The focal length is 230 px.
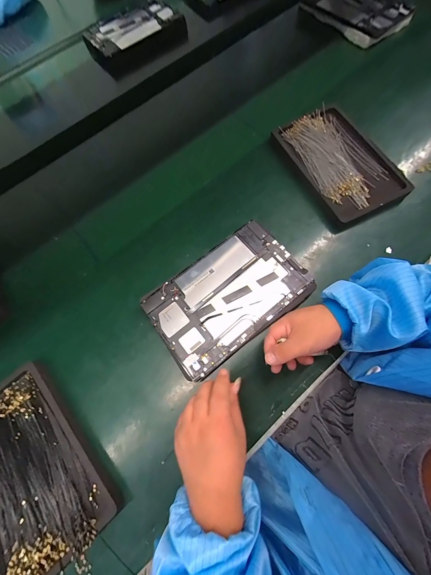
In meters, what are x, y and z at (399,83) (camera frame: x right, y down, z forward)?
(0.462, -0.511, 0.584)

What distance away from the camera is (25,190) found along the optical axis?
0.726 metres

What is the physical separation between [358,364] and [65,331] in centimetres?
44.6

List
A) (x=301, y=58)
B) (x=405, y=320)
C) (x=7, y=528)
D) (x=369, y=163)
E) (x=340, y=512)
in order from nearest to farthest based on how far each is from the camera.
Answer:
(x=340, y=512), (x=405, y=320), (x=7, y=528), (x=369, y=163), (x=301, y=58)

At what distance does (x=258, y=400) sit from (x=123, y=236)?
38.3cm

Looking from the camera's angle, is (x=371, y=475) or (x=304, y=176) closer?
(x=371, y=475)

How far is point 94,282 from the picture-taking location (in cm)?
41.8

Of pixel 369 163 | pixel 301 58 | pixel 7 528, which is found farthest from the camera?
pixel 301 58

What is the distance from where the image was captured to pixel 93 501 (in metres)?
0.306

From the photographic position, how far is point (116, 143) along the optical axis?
2.174 feet

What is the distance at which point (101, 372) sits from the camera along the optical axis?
36.5 centimetres

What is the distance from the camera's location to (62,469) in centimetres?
31.9

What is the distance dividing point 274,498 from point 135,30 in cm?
102.9

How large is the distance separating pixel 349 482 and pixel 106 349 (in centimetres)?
35.0

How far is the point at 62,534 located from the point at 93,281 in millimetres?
345

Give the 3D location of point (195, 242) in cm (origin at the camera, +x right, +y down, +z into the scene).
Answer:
(-3.8, -8.3, 42.9)

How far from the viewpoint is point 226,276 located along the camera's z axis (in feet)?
1.226

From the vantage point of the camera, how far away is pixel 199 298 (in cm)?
36.7

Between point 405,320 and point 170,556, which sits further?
point 405,320

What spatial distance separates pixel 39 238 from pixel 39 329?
561 millimetres

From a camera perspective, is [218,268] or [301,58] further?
[301,58]

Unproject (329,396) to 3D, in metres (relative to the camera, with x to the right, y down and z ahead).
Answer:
(0.153, 0.146, 0.312)

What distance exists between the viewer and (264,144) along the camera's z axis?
475 mm
